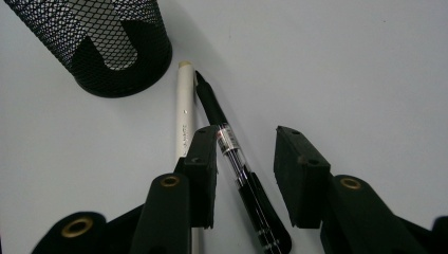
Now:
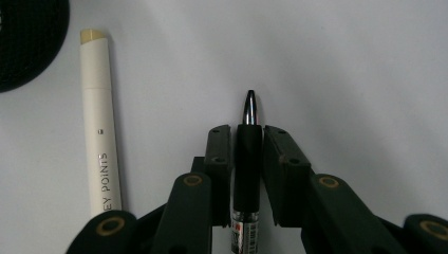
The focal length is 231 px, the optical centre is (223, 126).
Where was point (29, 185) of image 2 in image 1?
[131, 151]
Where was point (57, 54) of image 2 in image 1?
[162, 74]
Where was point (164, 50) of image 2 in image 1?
[231, 73]
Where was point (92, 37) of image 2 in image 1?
[191, 62]
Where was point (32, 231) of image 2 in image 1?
[128, 184]
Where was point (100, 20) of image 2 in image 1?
[191, 58]
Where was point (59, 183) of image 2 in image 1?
[153, 150]
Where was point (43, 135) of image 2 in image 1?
[146, 120]
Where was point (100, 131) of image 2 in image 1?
[192, 111]
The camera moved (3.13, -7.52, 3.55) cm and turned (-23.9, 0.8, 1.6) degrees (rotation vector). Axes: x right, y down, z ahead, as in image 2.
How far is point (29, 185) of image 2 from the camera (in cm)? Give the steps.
In image 1: (131, 151)
Lens distortion: small
With the camera's turn undone = (131, 151) rotated by (23.9, -0.8, -1.6) degrees = (123, 55)
Parallax in y = 55 - 185 = -130 px
Pixels from centre = 55 - 126 = -71 px
Depth = (focal length × move down - pixels from centre × move ahead) / parallax = (231 × (-7.52) - (-71) × 3.55) / (-130) = (-1737.12 - (-252.05)) / (-130) = -1485.07 / (-130) = 11.4 cm
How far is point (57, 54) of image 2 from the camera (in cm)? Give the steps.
In image 1: (162, 74)
Lens distortion: small
With the camera's turn undone = (162, 74) rotated by (23.9, -0.8, -1.6) degrees = (142, -44)
Parallax in y = -44 - 54 = -98 px
Pixels from centre = -44 - 126 = -170 px
Depth = (focal length × move down - pixels from centre × move ahead) / parallax = (231 × (-7.52) - (-170) × 3.55) / (-98) = (-1737.12 - (-603.5)) / (-98) = -1133.62 / (-98) = 11.6 cm
